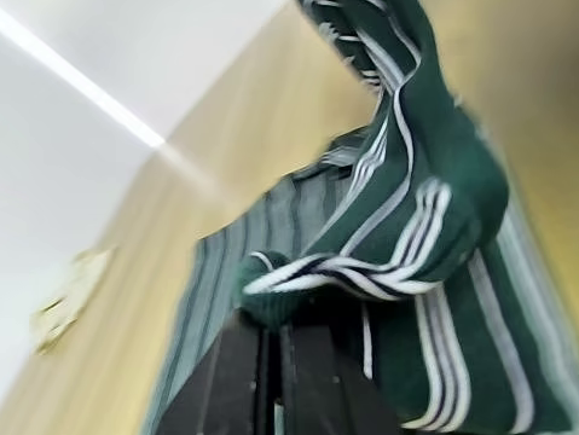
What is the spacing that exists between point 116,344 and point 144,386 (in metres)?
0.119

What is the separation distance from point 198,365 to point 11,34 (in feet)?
3.601

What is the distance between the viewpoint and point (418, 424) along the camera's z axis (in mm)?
112

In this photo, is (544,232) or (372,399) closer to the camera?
(372,399)

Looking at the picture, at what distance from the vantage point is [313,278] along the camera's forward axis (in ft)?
0.254

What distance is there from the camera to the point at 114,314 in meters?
0.477

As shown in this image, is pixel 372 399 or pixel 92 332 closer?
pixel 372 399

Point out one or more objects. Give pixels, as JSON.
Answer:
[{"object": "T-shirt", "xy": [381, 227]}]

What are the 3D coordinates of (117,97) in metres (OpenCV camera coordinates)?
(-0.446, -0.309, 0.973)

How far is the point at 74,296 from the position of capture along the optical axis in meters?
0.637

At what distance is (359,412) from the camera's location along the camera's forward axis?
2.29 inches

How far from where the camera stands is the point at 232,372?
6.4cm

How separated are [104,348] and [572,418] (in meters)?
0.458

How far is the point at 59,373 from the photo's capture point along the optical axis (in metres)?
0.480

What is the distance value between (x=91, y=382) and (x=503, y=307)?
425 mm

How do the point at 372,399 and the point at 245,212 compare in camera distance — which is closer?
the point at 372,399

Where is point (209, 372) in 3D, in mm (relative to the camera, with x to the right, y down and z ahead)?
(-15, 29, 64)

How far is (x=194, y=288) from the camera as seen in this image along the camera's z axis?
13.44 inches
